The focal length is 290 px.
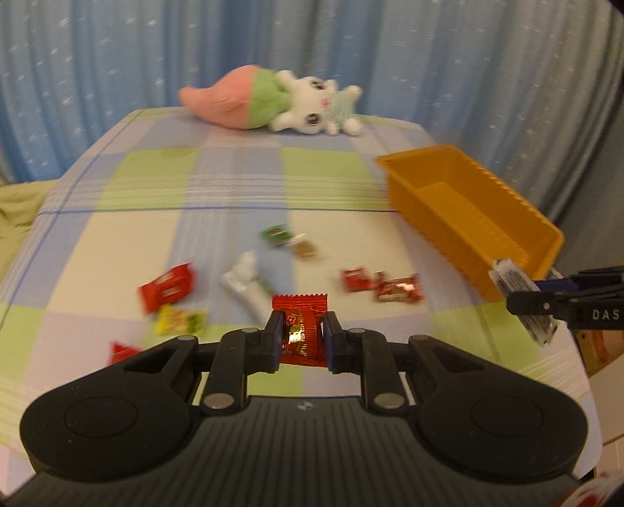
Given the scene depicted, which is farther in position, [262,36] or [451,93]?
[451,93]

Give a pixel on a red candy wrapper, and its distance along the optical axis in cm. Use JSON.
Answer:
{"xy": [301, 332], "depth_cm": 14.4}

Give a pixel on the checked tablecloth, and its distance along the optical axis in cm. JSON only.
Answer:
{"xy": [117, 234], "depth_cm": 32.5}

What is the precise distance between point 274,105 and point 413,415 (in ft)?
1.805

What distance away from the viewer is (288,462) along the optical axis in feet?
0.140

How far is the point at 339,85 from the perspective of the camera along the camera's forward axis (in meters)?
0.749

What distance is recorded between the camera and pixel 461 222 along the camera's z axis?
41.2cm

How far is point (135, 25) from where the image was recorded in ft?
1.622

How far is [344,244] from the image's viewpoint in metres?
0.356

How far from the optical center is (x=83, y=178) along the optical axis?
0.400 meters

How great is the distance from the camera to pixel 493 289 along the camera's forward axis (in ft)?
0.952

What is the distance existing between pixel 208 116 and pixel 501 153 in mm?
1046

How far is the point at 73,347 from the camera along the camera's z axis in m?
0.212

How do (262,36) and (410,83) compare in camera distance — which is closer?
(262,36)

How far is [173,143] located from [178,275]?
351mm

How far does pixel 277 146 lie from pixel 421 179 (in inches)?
10.34

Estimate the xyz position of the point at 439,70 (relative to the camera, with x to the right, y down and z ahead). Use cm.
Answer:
(41.3, -54.0, 70.4)

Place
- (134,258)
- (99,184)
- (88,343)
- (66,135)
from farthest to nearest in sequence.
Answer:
(66,135)
(99,184)
(134,258)
(88,343)

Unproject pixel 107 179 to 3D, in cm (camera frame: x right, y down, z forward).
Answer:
(-33.3, -11.4, 40.1)
